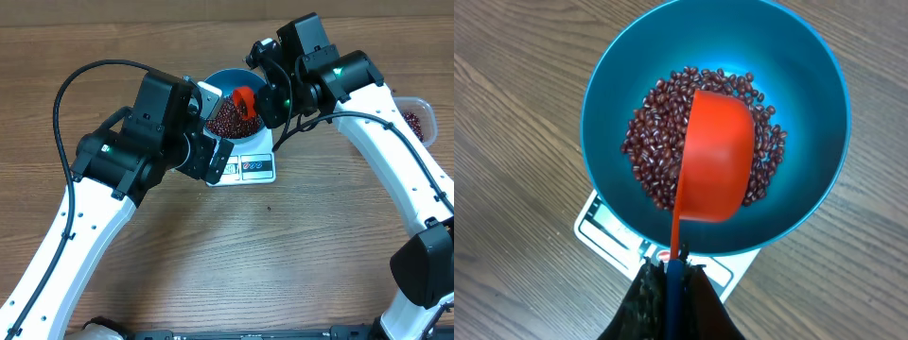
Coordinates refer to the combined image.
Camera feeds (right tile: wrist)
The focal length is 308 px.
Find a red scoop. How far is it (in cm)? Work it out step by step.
Position in the image: (712, 156)
Edge pixels: (680, 173), (748, 184)
Span in the image = sqrt((748 - 680)**2 + (184 - 173)**2) = 69 px
Real span ~ 3.0 cm
Depth = focal length * real span / span in the image = 308 * 3.0 / 69 = 13.4 cm
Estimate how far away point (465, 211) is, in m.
0.332
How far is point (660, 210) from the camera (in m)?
0.236
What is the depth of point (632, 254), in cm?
27.8
